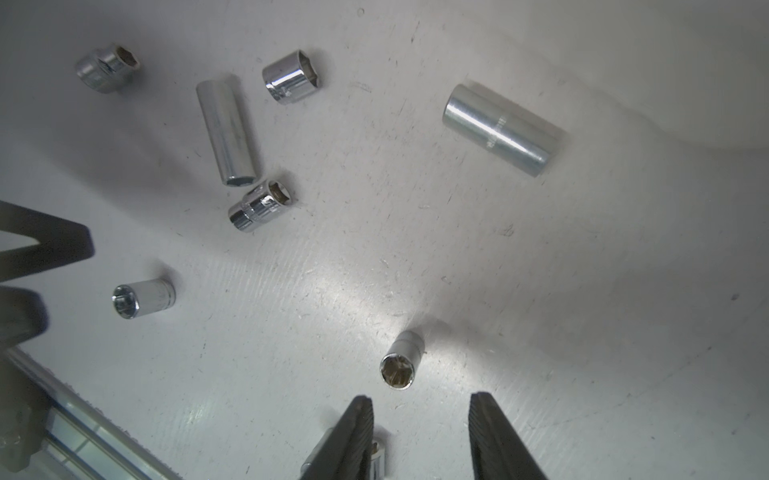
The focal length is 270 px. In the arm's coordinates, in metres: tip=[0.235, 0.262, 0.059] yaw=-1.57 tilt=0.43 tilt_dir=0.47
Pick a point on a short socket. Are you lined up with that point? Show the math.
Short socket: at (398, 364)
Where the gripper would land: (420, 359)
Gap right in the picture ≈ -0.010 m
Gap up in the picture ≈ -0.001 m
Picture right, in the arm's axes = (cos(yaw), sin(yaw)) = (cos(-1.57), sin(-1.57)) = (0.001, -1.000)
Picture up, in the arm's axes = (-sin(yaw), cos(yaw)) = (1.000, 0.001)
Move = gap right * picture right + gap up * picture up = -0.010 * (0.001, -1.000) + (-0.001) * (1.000, 0.001) = (-0.001, 0.010) m
Target = tip + move = (0.235, 0.262) + (-0.001, 0.010) = (0.234, 0.272) m
Length of the move = sqrt((-0.001)^2 + 0.010^2) = 0.010 m
Lined up (within 0.02 m)? 0.010 < 0.02, so yes
